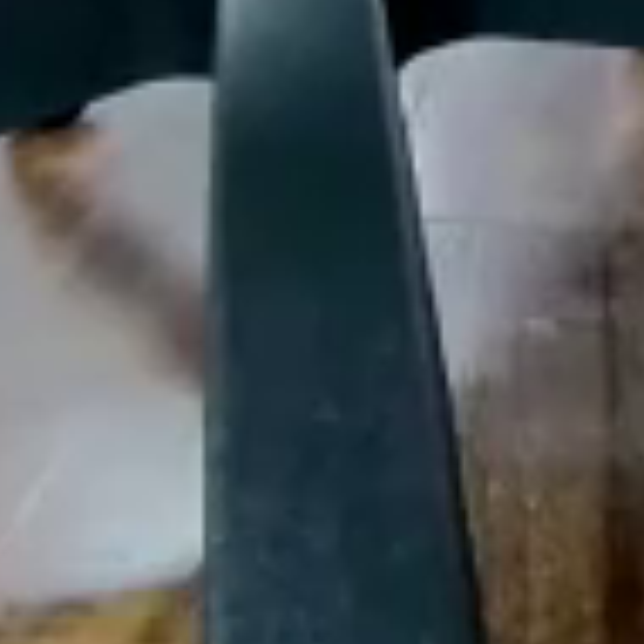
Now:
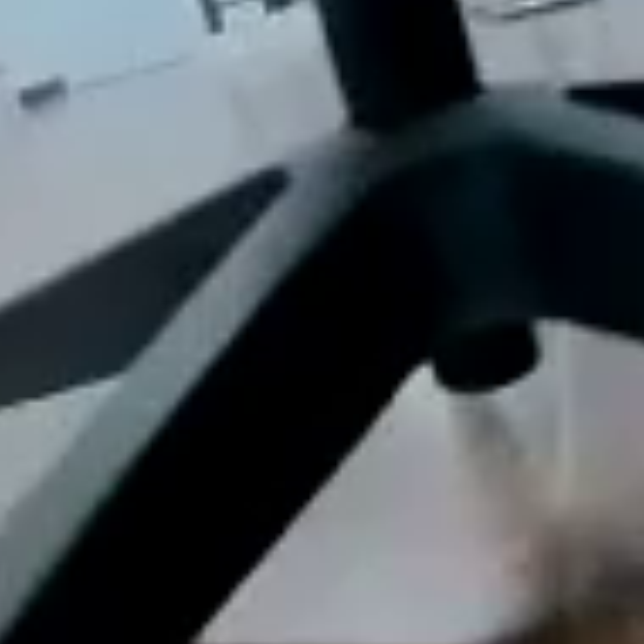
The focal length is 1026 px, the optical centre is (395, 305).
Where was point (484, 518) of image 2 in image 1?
hidden
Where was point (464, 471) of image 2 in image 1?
hidden
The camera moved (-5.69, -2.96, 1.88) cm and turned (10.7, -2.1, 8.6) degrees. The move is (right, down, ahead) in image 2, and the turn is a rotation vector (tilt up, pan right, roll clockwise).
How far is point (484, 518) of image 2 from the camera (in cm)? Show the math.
In image 1: hidden, so can't triangulate
Depth ≈ 40.2 cm
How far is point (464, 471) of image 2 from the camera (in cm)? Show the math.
In image 1: hidden, so can't triangulate
Depth ≈ 43.9 cm
